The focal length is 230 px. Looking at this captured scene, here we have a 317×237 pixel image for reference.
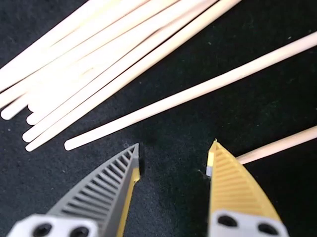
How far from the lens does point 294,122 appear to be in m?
0.123

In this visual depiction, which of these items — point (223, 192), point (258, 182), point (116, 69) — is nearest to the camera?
point (223, 192)

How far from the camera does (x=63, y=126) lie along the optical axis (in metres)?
0.126

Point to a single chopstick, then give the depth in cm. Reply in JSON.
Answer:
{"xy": [199, 91], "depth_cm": 11.7}

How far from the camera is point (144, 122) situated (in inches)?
4.99

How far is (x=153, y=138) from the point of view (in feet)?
0.425

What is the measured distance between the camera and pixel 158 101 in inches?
4.82

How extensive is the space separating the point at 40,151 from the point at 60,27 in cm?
7.4

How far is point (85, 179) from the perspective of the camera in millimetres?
96

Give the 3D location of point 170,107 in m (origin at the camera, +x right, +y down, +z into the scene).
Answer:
(0.006, -0.006, 0.121)

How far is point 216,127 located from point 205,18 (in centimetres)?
5.7

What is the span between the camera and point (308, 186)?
5.33 inches

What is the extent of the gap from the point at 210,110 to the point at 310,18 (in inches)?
2.48

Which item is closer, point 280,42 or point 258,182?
point 280,42

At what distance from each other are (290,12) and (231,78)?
0.130ft

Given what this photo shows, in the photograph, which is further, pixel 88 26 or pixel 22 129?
pixel 22 129

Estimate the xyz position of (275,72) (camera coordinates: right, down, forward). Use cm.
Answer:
(5.9, -2.3, 11.5)

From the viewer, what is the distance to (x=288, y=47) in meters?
0.109
